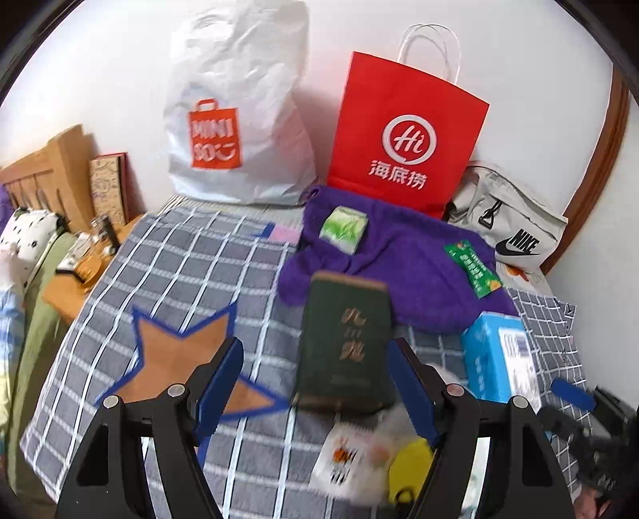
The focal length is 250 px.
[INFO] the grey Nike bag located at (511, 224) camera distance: 36.3 cm
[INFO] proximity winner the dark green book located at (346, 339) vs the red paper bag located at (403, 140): the dark green book
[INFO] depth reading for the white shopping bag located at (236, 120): 24.7 cm
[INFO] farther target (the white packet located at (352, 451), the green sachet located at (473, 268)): the green sachet
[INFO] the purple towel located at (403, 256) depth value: 36.2 cm
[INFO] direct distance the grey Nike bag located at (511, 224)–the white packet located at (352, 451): 48.1 cm
